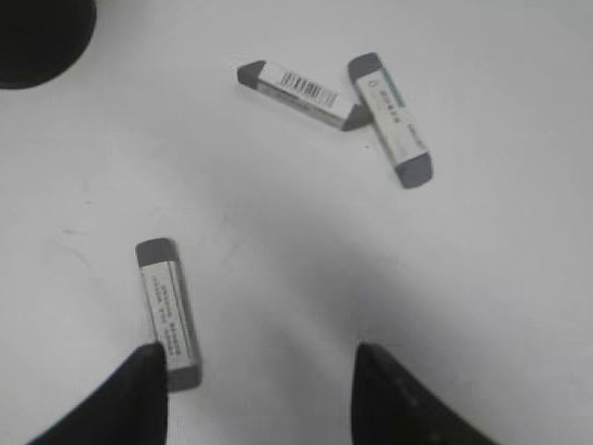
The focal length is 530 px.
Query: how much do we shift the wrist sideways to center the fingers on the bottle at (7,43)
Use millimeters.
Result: 105 mm to the left
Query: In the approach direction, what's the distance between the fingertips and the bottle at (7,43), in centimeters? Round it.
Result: approx. 14 cm
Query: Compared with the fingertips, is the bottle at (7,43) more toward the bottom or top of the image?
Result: top
